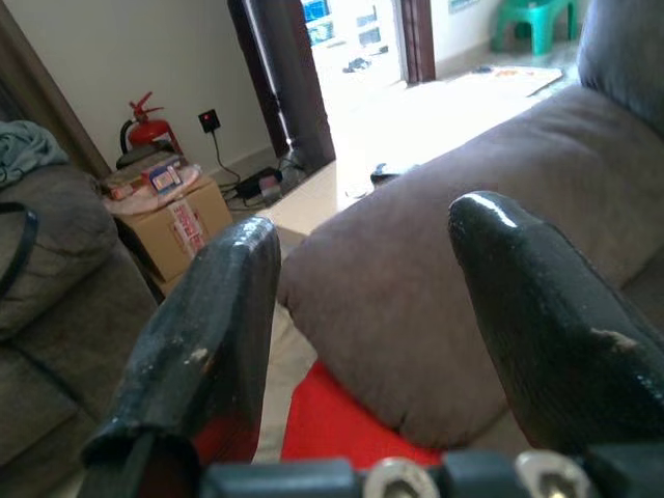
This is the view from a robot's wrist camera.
[INFO] distance camera to the spot at x=361, y=430: 41.7 cm
[INFO] sensor-to-spot at x=85, y=408 distance: 84.2 cm
[INFO] range the spot at x=367, y=183 to the spot at x=127, y=223: 56.8 cm
[INFO] the spot at x=161, y=165 to the spot at x=111, y=317 straight line: 38.1 cm
[INFO] depth at the spot at x=127, y=223: 96.3 cm
